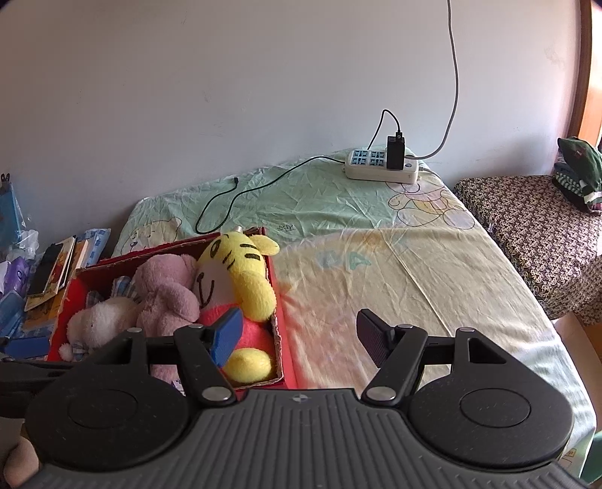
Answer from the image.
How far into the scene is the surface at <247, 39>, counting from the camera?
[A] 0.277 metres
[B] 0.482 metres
B
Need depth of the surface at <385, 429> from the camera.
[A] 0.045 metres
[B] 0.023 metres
A
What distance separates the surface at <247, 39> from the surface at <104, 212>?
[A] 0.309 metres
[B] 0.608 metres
B
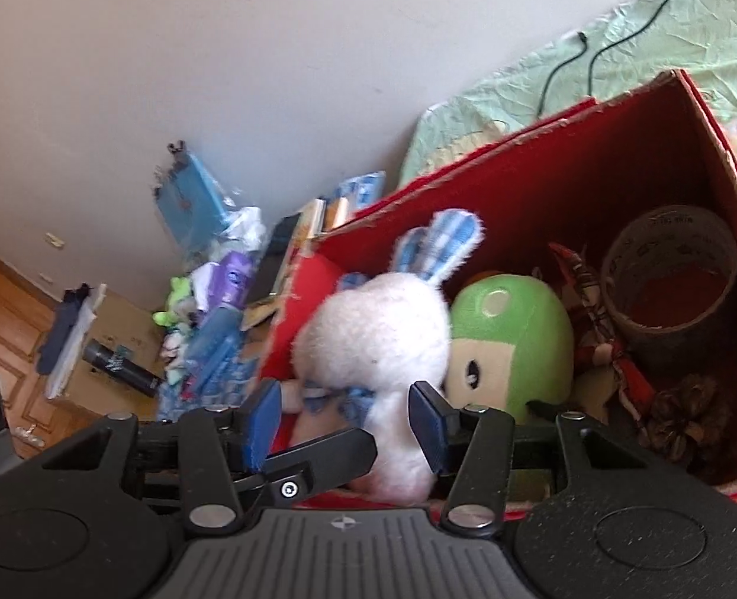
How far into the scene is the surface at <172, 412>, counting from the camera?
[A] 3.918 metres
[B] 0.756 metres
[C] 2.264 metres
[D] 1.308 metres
B
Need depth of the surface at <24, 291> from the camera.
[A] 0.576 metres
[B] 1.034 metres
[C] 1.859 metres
C
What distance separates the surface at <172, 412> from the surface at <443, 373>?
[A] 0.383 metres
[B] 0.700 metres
B
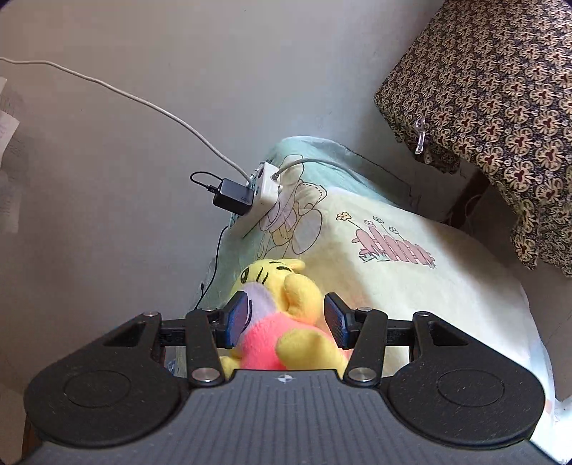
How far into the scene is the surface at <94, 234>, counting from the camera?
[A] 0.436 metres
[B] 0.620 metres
B
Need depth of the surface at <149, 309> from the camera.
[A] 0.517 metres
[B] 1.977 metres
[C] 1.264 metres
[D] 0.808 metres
D
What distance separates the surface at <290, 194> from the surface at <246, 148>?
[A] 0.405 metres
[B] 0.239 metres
B
